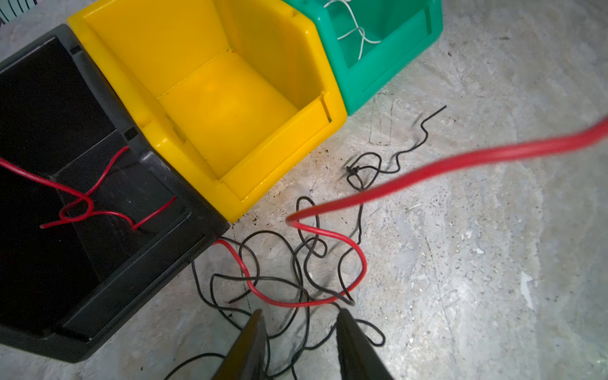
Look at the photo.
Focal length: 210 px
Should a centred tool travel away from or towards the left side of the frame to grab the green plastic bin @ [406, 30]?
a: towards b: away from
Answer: b
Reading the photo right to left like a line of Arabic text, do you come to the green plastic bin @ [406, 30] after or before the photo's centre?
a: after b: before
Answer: b
